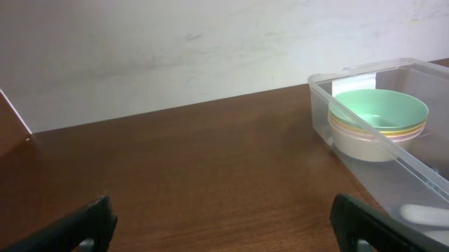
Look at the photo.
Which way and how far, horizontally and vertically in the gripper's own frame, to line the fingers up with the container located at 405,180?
Right by 17 cm; down by 6 cm.
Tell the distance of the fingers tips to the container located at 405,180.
20 cm.
